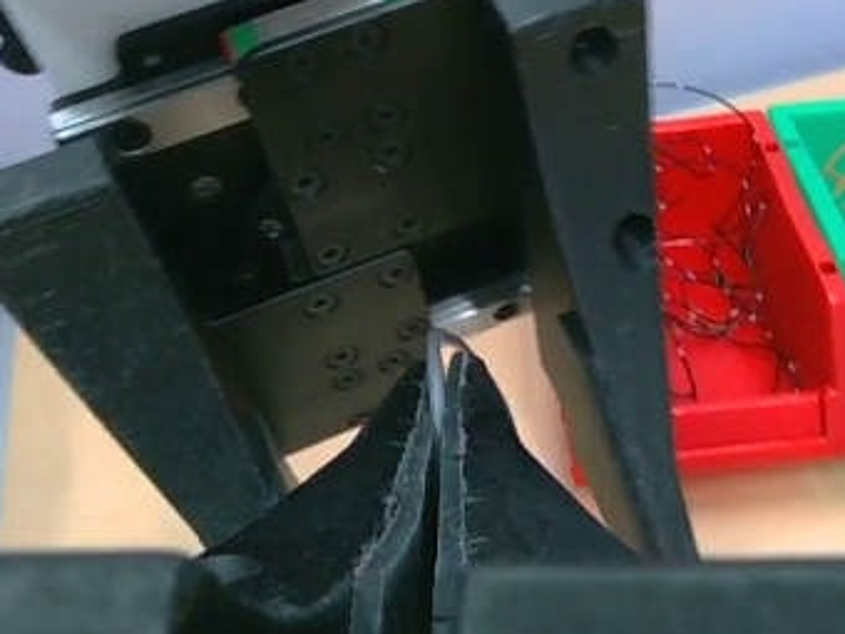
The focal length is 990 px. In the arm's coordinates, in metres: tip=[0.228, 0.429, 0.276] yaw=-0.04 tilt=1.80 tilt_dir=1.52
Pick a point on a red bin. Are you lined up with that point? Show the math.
Red bin: at (746, 302)
Where the gripper would land, going straight down: below the picture
Error right in the picture ~ 0.121 m
Error up in the picture ~ 0.275 m
Picture right, in the arm's axes = (cos(yaw), sin(yaw)) = (cos(-0.04), sin(-0.04)) = (0.999, -0.040)
Picture up, in the arm's axes = (-sin(yaw), cos(yaw)) = (0.040, 0.999)
Move = error right * picture right + error up * picture up = 0.121 * (0.999, -0.040) + 0.275 * (0.040, 0.999) = (0.132, 0.270) m
New position = tip + move = (0.228, 0.429) + (0.132, 0.270) = (0.360, 0.699) m
Distance to move = sqrt(0.132**2 + 0.270**2) = 0.301 m
Lined up (within 0.02 m)? 0.301 >= 0.02, so no
